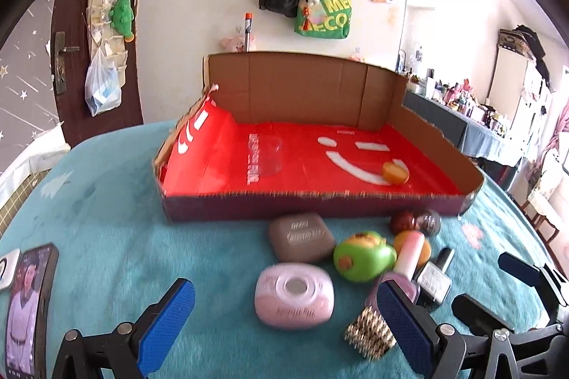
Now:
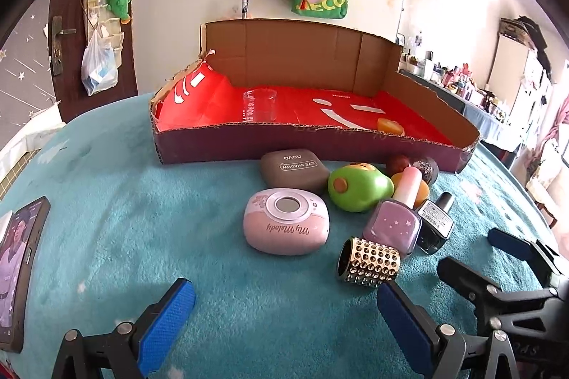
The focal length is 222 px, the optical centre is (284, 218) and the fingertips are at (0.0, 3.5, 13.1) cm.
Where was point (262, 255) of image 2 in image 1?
[273, 331]
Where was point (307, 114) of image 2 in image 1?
[312, 161]
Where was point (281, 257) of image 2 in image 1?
[290, 332]
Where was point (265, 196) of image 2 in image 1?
[274, 277]
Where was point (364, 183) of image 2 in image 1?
[368, 260]
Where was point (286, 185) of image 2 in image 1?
[294, 258]
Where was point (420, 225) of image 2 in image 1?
[418, 292]
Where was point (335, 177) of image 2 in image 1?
[340, 256]
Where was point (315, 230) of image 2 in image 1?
[320, 310]
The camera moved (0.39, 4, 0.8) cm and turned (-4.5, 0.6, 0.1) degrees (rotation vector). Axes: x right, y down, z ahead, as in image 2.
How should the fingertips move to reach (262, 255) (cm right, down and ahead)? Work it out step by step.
In image 1: (273, 331)
Lens distortion: too large to triangulate
Depth ≈ 12.9 cm
Right of the camera = (x - centre x) × depth / focal length = (262 - 284) × 12.9 / 222 = -1.3 cm
Down from the camera = (y - centre y) × depth / focal length = (255 - 218) × 12.9 / 222 = 2.1 cm
Offset = (right, down, depth) - fingertips = (-1.3, 2.1, 12.9) - (0.0, 3.5, 13.1) = (-1.3, -1.4, -0.2) cm
Between the fingers? maybe
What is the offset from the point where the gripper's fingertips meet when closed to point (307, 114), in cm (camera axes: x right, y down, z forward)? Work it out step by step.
In image 1: (312, 161)
Lens distortion: too large to triangulate
Depth ≈ 27.4 cm
Right of the camera ≈ 3.1 cm
Down from the camera ≈ -14.0 cm
Offset = (right, down, depth) - fingertips = (3.1, -14.0, 27.4) - (0.0, 3.5, 13.1) = (3.1, -17.5, 14.3) cm
Between the fingers? no
